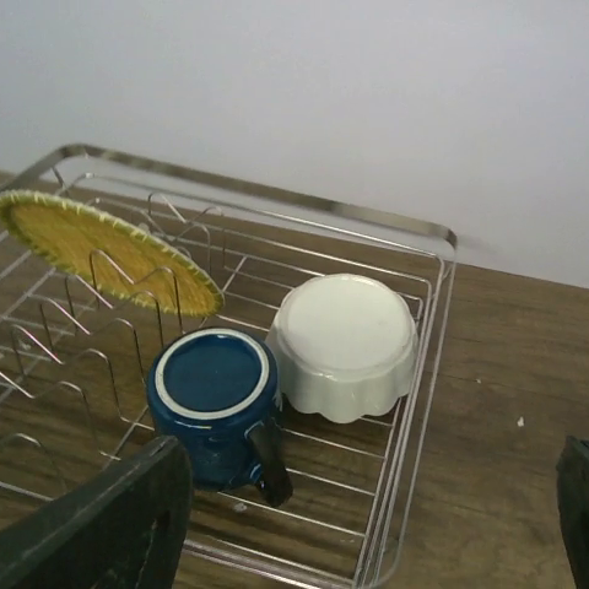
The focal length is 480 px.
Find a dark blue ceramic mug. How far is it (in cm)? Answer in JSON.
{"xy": [212, 389], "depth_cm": 29.8}
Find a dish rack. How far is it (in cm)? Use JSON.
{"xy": [65, 355], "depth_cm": 43.4}
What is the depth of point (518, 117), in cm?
43.7
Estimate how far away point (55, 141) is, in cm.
56.1
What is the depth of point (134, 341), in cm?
45.2
